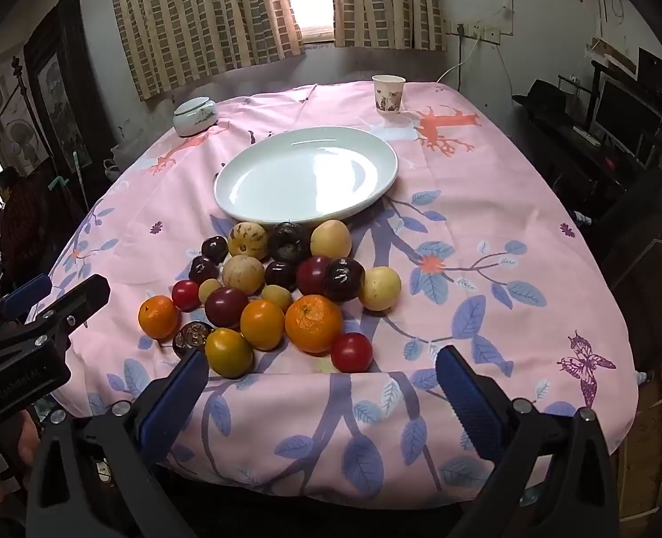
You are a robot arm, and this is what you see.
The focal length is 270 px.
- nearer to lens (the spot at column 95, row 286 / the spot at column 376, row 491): the spot at column 95, row 286
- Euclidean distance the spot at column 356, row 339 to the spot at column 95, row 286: 0.182 m
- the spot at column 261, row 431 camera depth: 0.158 m
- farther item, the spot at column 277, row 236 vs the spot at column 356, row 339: the spot at column 277, row 236
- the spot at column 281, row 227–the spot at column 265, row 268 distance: 0.048 m
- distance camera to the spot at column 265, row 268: 0.281 m
